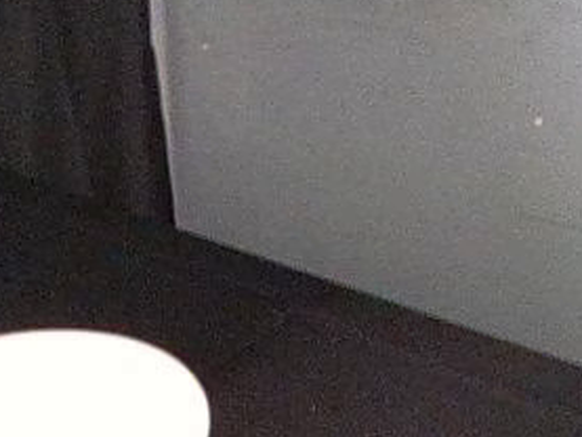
Find out if pixel (431, 236) is farther than 490 mm from the camera
Yes or no?
Answer: Yes.
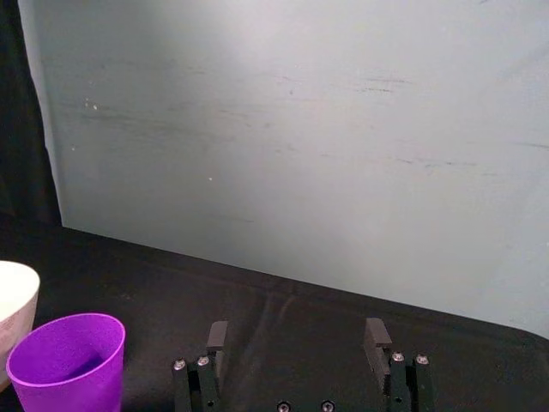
Find out if pixel (280, 138) is farther than 2000 mm from the camera
Yes or no?
Answer: No.
